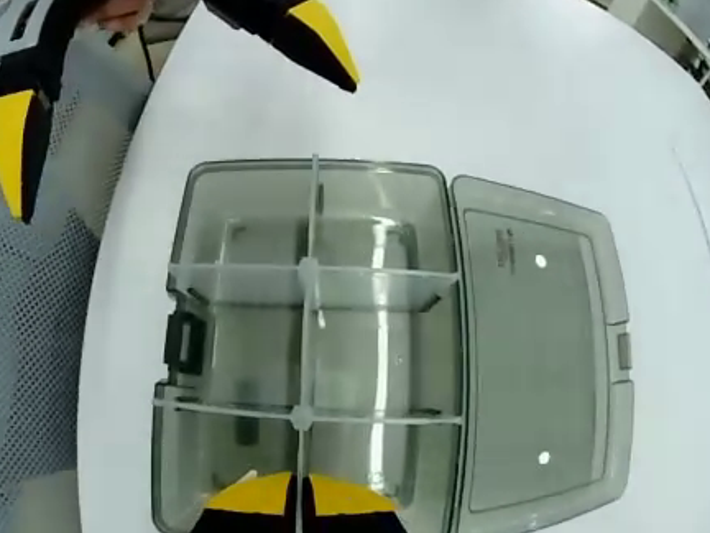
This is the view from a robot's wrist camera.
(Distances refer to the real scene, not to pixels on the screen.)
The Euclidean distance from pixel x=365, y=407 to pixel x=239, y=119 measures 0.197 meters.
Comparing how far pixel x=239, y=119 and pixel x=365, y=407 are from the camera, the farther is pixel x=239, y=119.
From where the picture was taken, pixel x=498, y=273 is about 0.155 meters away.
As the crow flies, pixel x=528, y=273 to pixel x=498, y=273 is 0.019 meters.
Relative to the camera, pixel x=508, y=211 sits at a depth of 0.168 meters.
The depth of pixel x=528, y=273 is 0.159 meters.
